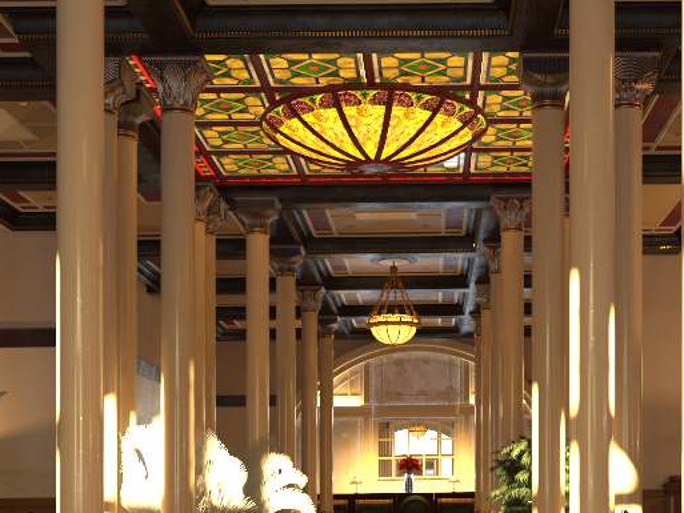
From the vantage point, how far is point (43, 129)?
54.3ft

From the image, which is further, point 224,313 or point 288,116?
point 224,313

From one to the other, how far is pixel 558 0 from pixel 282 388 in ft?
37.4

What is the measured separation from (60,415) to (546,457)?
5.27 metres

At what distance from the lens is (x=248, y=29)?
496 inches

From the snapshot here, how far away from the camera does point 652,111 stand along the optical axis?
15429mm

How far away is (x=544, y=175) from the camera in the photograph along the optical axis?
12.6 meters

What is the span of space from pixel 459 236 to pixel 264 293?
17.6 ft

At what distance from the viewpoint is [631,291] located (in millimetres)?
12223

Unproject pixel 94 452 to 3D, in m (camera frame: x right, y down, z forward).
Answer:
(-1.88, 1.49, 8.94)

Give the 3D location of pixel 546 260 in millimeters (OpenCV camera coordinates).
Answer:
(2145, 34, 12362)

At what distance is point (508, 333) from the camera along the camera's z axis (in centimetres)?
1786

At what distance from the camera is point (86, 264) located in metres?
9.20

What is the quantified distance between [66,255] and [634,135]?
248 inches

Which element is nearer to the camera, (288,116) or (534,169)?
(534,169)

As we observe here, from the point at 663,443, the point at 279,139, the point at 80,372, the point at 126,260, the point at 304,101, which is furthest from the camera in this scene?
the point at 663,443

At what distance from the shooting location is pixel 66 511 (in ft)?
28.9

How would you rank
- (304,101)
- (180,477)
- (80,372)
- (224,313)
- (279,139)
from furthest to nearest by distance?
(224,313), (279,139), (304,101), (180,477), (80,372)

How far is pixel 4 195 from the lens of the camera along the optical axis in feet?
65.1

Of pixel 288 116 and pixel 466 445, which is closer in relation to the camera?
pixel 288 116

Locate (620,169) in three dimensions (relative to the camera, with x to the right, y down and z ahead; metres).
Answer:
(2.93, -0.91, 12.51)

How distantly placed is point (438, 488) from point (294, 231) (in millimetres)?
14795

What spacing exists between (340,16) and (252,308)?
6.69 meters
